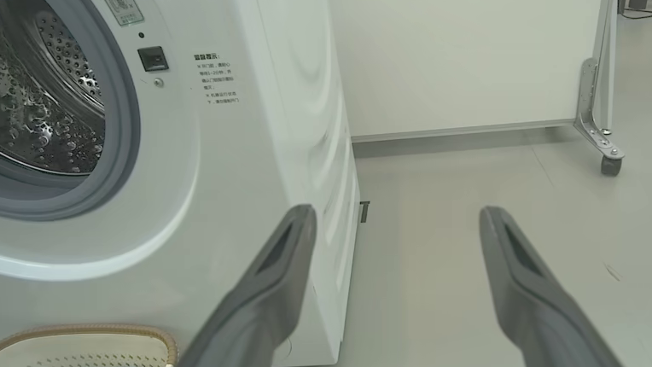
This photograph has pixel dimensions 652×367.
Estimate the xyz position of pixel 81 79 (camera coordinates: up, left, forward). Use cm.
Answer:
(13.2, 30.7, 56.6)

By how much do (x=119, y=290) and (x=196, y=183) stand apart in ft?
0.648

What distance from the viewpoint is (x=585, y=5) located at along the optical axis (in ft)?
2.651

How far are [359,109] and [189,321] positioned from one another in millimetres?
634

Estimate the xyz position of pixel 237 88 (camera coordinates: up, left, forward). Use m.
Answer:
(0.082, 0.074, 0.370)

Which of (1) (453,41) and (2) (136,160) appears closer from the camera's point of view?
(2) (136,160)

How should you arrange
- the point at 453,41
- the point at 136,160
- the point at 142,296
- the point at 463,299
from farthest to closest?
the point at 453,41 → the point at 463,299 → the point at 142,296 → the point at 136,160

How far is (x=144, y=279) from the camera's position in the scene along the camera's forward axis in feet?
1.671

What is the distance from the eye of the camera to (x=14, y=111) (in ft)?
1.783

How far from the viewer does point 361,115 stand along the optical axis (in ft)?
3.345

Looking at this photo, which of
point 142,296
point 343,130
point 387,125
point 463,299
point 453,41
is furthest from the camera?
point 387,125

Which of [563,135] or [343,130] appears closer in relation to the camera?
[343,130]

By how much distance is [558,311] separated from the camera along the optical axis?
0.074 meters

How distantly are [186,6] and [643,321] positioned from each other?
0.693 m

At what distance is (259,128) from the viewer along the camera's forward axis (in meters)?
0.389

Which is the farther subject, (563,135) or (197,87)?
(563,135)

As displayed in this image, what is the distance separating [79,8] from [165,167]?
155 millimetres

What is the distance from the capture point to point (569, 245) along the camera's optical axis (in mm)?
711

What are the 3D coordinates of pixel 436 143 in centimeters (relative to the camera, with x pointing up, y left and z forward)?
(11.0, -30.3, 112.8)

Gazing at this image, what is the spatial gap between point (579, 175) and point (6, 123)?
1007 millimetres

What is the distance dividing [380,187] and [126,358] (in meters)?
0.606

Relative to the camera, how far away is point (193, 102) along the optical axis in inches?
15.14

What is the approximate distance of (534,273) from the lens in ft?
0.277
